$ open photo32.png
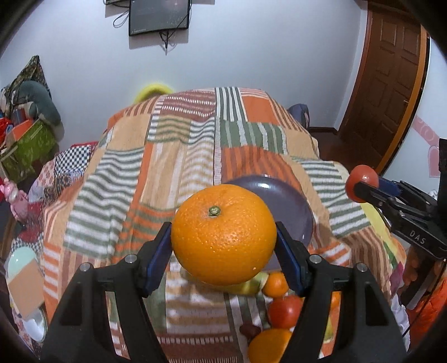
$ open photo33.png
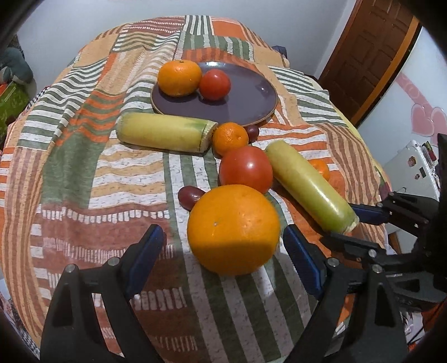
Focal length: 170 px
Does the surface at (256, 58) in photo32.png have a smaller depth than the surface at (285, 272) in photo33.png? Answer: no
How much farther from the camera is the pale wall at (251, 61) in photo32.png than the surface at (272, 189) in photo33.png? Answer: 0.934 m
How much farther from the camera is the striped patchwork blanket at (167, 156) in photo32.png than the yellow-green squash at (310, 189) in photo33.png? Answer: 0.241 m
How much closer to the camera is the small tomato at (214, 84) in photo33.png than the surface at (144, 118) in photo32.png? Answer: 0.227 m
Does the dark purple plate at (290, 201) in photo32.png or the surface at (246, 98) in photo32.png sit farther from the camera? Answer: the surface at (246, 98) in photo32.png
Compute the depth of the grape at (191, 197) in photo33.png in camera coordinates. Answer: 0.135 m
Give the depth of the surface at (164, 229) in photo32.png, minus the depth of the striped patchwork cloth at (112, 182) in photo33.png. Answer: -0.047 m
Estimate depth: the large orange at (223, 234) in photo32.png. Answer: 0.084 m
